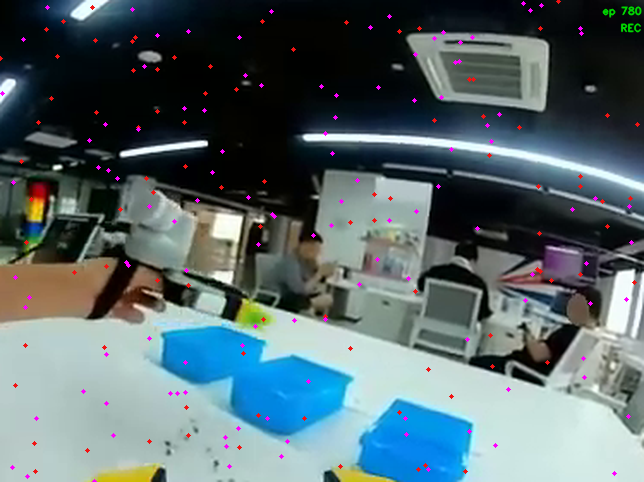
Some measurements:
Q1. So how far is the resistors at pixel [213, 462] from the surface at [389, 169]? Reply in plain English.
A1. My estimate is 452 cm.

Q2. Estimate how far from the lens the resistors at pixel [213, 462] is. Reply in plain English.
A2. The resistors at pixel [213, 462] sits about 29 cm away.

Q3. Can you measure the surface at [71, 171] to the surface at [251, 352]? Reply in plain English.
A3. Close to 518 cm.

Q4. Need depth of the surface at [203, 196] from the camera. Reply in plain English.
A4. Close to 443 cm.

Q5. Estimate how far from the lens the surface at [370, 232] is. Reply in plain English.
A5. 423 cm.

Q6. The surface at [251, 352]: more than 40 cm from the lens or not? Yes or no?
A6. yes

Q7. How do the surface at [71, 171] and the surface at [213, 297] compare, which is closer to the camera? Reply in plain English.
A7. The nearer one is the surface at [213, 297].

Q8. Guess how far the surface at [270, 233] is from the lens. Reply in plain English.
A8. Close to 445 cm.

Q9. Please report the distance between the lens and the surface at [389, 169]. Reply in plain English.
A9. Looks like 455 cm.

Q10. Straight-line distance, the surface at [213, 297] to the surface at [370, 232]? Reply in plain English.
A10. The distance is about 390 cm.

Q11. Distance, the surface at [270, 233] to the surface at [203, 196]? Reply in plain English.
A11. roughly 98 cm

